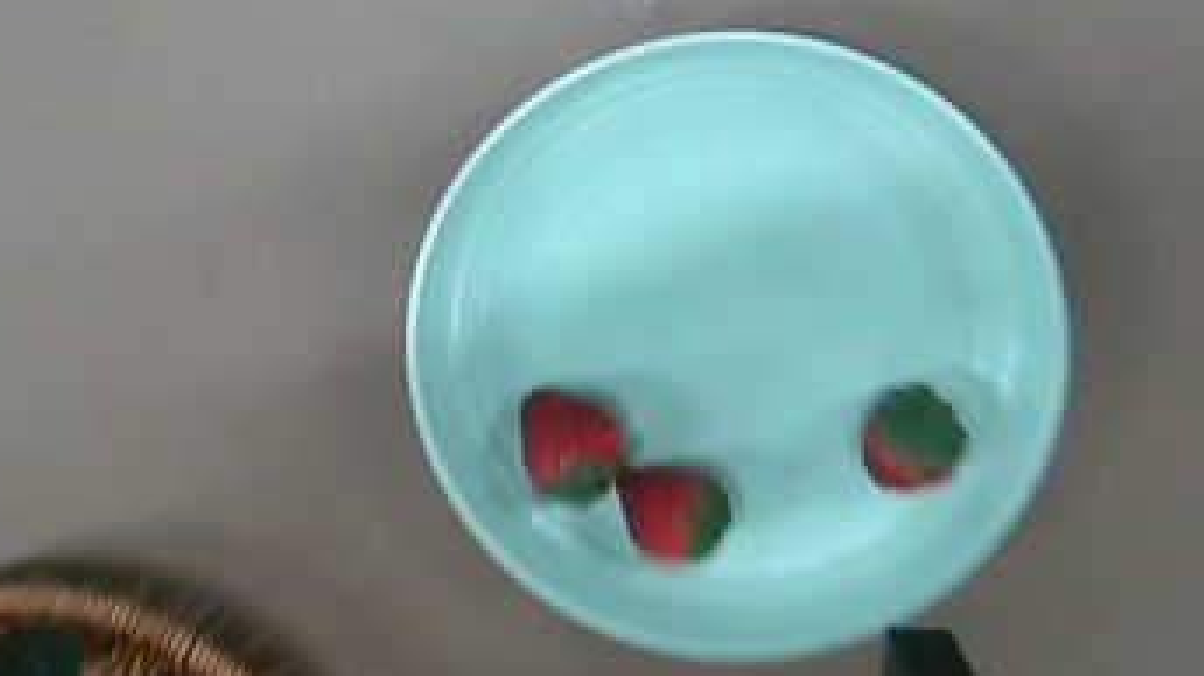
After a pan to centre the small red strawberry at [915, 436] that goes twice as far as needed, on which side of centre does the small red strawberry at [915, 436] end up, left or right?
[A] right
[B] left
B
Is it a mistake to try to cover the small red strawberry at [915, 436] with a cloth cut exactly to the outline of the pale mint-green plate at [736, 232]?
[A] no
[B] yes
A
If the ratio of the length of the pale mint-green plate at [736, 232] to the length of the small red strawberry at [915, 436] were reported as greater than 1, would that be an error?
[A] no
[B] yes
A
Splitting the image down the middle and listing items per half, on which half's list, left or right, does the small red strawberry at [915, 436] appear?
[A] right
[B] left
A
